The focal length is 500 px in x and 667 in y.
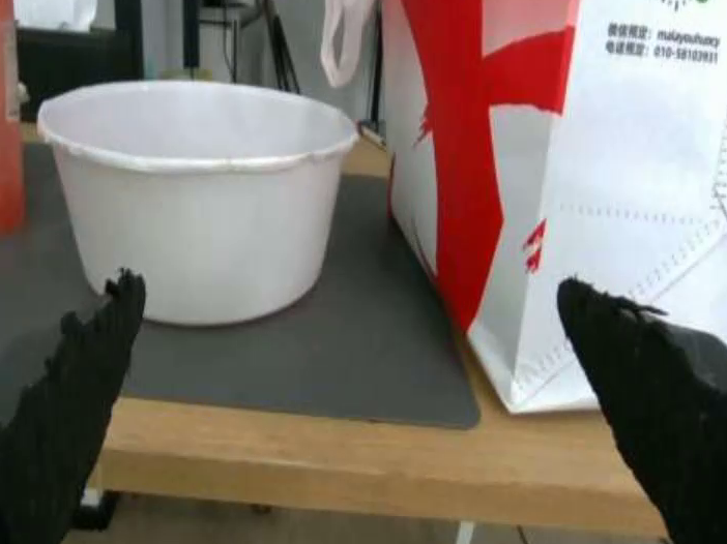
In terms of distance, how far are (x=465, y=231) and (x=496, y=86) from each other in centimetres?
7.4

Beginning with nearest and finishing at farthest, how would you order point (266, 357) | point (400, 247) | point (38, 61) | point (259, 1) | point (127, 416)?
point (127, 416)
point (266, 357)
point (400, 247)
point (38, 61)
point (259, 1)

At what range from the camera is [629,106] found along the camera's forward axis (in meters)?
0.265

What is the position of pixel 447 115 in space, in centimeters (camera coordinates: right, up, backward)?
(5.4, 7.8, -34.2)

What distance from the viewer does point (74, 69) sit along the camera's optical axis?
663 millimetres

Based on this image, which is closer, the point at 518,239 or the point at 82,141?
the point at 518,239

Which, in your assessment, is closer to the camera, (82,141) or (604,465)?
(604,465)

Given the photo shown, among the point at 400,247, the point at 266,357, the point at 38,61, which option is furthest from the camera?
the point at 38,61

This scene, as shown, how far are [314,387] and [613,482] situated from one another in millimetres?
173

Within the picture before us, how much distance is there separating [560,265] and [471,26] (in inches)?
4.57

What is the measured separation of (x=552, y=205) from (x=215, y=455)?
0.201 metres

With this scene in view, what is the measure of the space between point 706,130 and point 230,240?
0.263 metres

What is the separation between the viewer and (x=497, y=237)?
1.000ft

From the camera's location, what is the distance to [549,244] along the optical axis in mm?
279

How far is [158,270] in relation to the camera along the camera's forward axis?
0.310 m

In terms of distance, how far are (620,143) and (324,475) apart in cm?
19.9

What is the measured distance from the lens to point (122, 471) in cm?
25.0

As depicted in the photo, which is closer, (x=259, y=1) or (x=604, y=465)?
(x=604, y=465)

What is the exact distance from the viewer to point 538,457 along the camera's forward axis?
0.295 meters

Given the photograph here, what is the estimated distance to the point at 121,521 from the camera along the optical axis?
4.009ft

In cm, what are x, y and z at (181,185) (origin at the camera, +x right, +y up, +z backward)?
(-10.7, 3.8, -28.8)

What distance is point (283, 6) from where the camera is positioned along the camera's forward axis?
113.33 inches

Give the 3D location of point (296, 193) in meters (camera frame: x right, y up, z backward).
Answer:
(-0.045, 0.038, -0.329)
